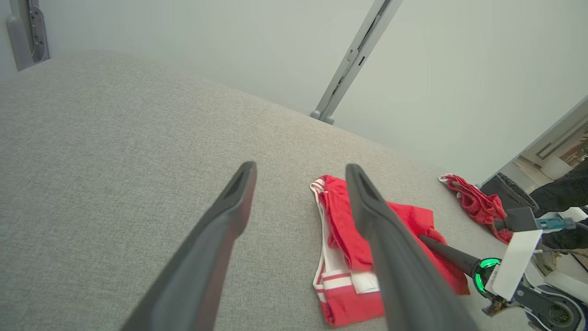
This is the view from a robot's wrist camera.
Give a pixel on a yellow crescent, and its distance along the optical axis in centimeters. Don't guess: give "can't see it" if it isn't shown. can't see it
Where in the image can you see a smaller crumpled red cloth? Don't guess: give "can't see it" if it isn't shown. <472, 202>
